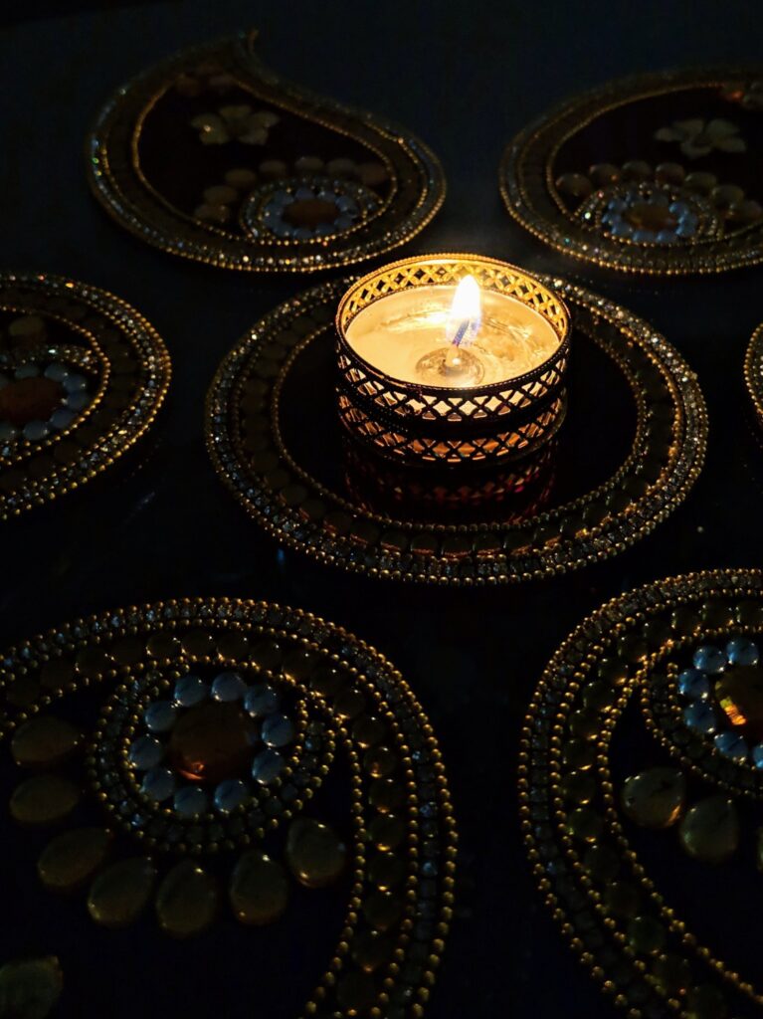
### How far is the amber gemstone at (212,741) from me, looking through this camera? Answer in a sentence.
The amber gemstone at (212,741) appears at a camera distance of 22 centimeters.

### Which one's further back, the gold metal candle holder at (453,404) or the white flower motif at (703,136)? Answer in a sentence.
Measured from the camera, the farther of the gold metal candle holder at (453,404) and the white flower motif at (703,136) is the white flower motif.

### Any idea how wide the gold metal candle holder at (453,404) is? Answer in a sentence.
A gripper closing on the gold metal candle holder at (453,404) needs an opening of about 4 centimeters.

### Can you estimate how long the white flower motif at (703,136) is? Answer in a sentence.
The true length of the white flower motif at (703,136), not its pixel size, is 2 centimeters.

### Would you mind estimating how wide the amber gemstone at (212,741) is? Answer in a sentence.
The amber gemstone at (212,741) measures 1 centimeter across.

